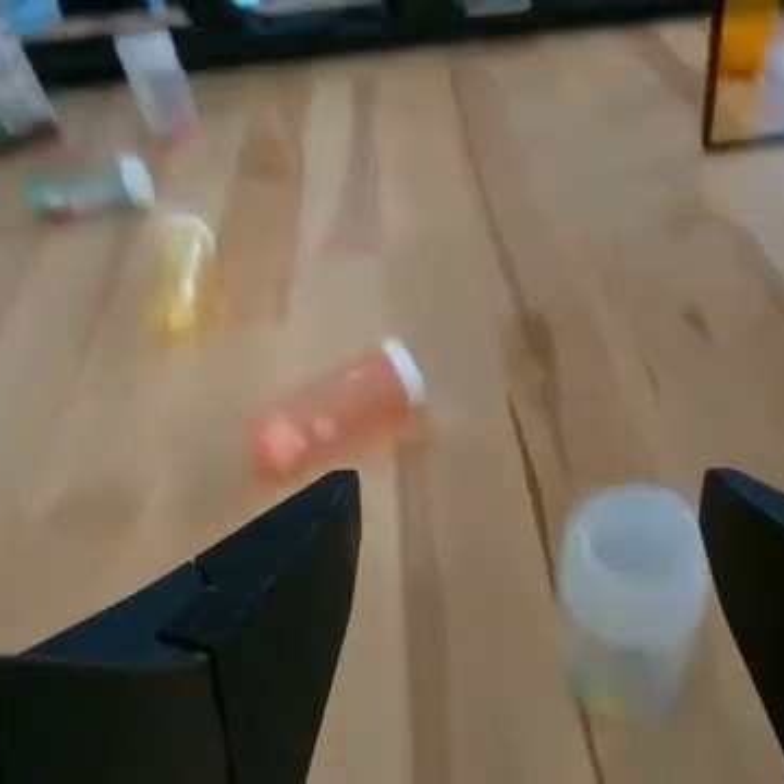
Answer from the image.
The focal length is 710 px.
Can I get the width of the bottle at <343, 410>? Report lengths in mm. Roughly 26 millimetres
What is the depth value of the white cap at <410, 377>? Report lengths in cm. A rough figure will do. Roughly 25 centimetres
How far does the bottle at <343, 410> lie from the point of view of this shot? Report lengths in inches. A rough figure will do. Roughly 10 inches
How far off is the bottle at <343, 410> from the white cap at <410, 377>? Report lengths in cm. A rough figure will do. Roughly 3 centimetres
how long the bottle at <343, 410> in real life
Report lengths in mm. Roughly 65 millimetres
